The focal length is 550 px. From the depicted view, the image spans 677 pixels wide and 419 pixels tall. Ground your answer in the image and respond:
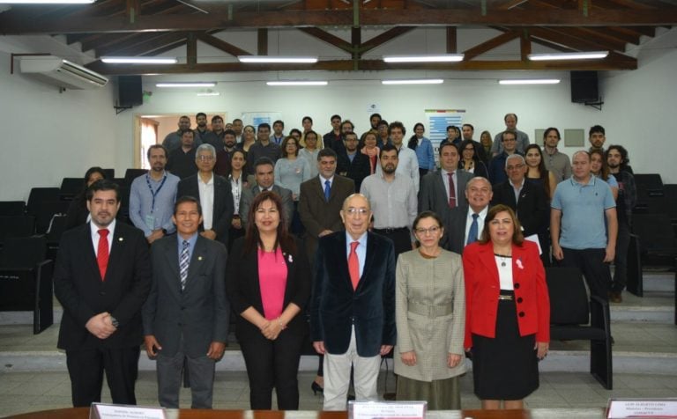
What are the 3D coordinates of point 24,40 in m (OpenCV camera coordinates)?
(-4.97, -2.67, 8.62)

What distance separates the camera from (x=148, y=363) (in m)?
4.55

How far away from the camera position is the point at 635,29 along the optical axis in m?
9.76

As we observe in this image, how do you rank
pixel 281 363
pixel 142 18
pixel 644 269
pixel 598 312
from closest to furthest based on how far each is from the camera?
pixel 281 363 → pixel 598 312 → pixel 644 269 → pixel 142 18

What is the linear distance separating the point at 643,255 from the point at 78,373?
5.73 m

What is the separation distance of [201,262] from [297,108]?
9514mm

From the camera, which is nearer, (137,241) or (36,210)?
(137,241)

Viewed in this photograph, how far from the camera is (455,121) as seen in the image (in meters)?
12.0

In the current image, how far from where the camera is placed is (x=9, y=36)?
8203 mm

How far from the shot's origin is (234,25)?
27.6ft

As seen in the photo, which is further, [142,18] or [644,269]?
[142,18]

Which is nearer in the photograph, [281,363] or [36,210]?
[281,363]

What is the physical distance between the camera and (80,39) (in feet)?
33.1

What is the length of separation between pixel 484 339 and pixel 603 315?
1.74 metres

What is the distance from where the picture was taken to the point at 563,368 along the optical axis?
4488 mm

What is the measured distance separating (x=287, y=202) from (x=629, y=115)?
843 centimetres

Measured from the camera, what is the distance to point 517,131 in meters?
8.23

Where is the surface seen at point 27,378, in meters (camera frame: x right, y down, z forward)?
(-2.51, 1.36, 4.40)

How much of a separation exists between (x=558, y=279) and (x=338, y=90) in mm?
8686

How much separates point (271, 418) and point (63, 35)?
10.1 metres

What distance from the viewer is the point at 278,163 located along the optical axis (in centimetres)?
611

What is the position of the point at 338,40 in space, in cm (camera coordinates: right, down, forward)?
(1, -347, 1121)

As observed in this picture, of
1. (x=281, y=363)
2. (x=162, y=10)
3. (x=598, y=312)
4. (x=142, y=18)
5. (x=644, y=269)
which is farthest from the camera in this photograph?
(x=162, y=10)
